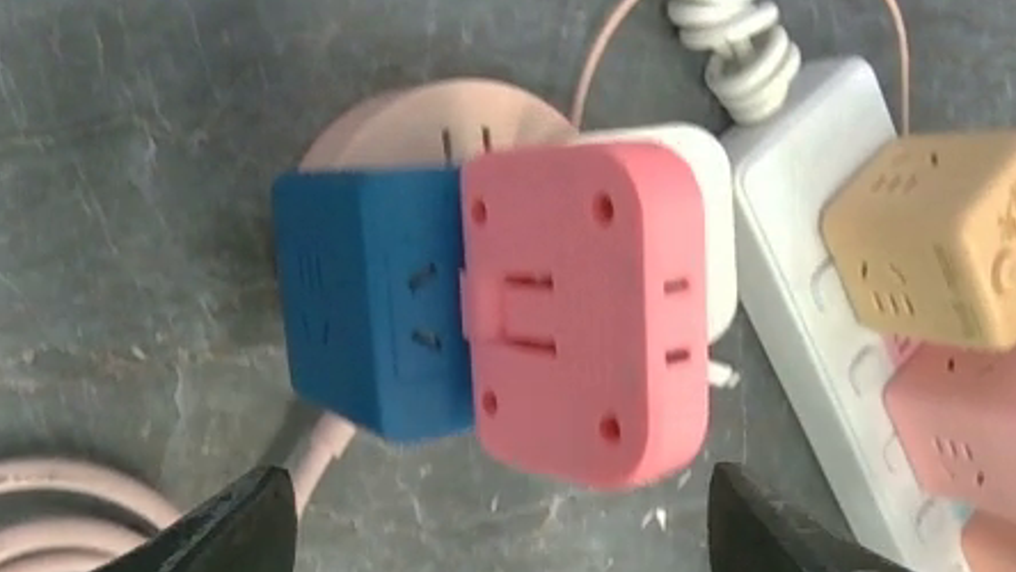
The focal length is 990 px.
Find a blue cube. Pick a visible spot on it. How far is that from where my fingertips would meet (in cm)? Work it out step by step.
Where the fingertips would meet: pixel (497, 491), depth ≈ 14.9 cm
Blue cube: pixel (369, 248), depth ≈ 20.4 cm
Ahead = object depth − fingertip depth = 20.4 − 14.9 = 5.5 cm
Right of the fingertips ≈ -2.7 cm
Down from the fingertips ≈ -4.3 cm
Straight-line distance = √(ahead² + right² + down²) = √(5.5² + (-2.7)² + (-4.3)²) = 7.5 cm
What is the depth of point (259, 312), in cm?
28.4
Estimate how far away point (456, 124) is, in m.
0.27
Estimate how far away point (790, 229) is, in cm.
34.5
